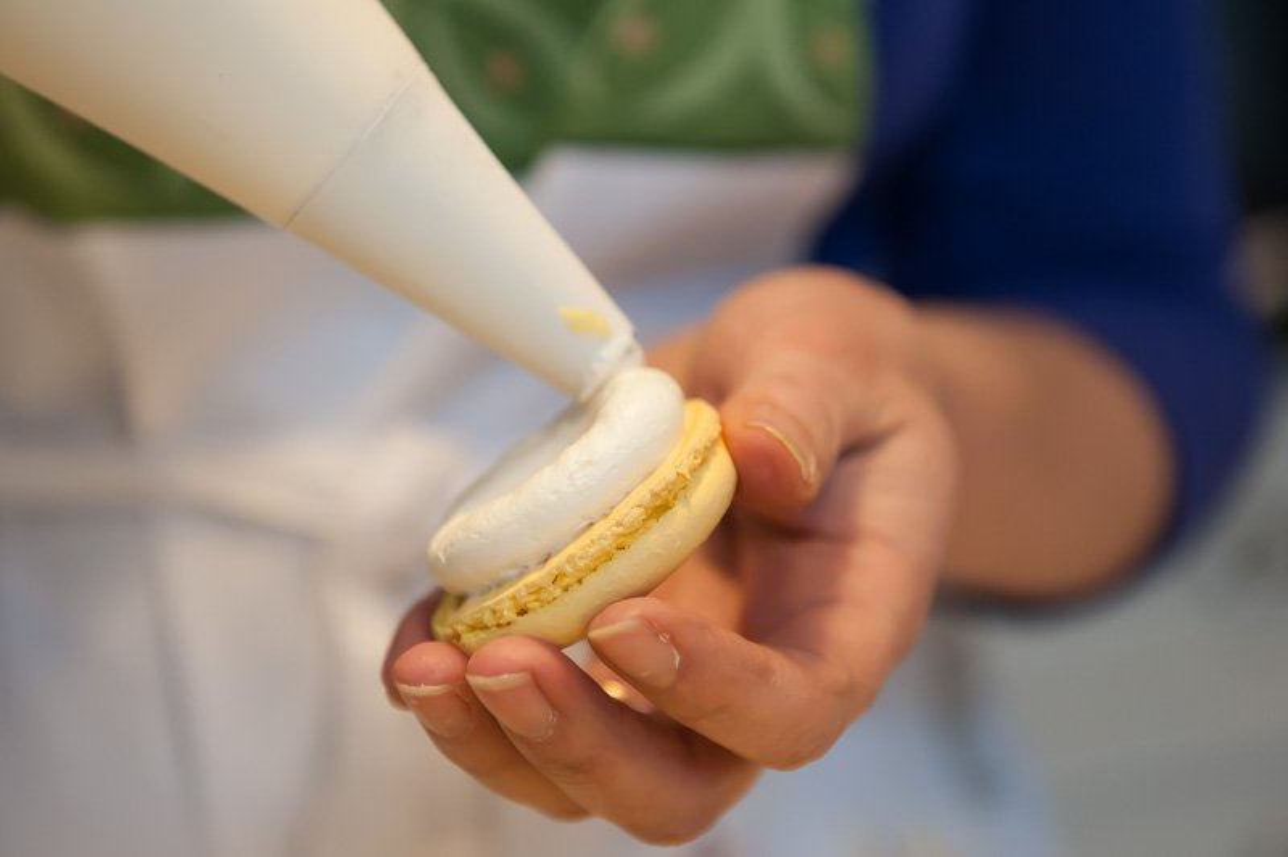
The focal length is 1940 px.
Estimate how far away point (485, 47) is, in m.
0.380
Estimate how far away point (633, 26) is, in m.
0.394
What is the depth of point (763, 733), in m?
0.270
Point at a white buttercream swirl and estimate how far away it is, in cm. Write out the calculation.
Pixel: (559, 480)
Endpoints: (437, 577), (678, 387)
Apparent span = √((678 − 437)² + (577 − 387)²) = 307 px
True span ≈ 4.4 cm
Distance = focal length × true span / apparent span = 1940 × 4.4 / 307 = 27.8 cm
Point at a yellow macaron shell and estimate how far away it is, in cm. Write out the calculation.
Pixel: (607, 548)
Endpoints: (469, 651), (730, 461)
Apparent span = √((730 − 469)² + (651 − 461)²) = 323 px
True span ≈ 4.5 cm
Distance = focal length × true span / apparent span = 1940 × 4.5 / 323 = 27.0 cm
